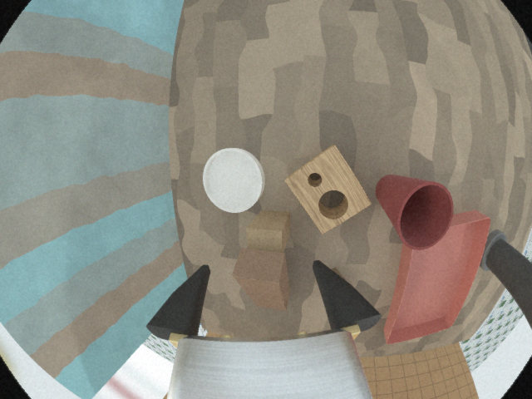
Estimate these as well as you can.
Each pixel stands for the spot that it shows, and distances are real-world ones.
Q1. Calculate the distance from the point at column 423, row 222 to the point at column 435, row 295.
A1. 25.3 cm

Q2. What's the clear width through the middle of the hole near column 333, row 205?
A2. 3.7 cm

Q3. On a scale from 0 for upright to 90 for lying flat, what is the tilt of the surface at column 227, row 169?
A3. 90°

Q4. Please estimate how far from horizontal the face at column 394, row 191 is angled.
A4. 85°

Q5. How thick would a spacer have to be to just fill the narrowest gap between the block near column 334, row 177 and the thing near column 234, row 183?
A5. 3.8 cm

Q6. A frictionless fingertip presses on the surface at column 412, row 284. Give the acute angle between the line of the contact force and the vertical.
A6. 0°

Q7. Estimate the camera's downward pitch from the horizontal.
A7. 68°

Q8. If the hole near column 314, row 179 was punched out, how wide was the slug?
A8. 1.7 cm

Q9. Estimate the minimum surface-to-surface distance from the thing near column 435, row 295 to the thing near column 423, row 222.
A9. 3.6 cm

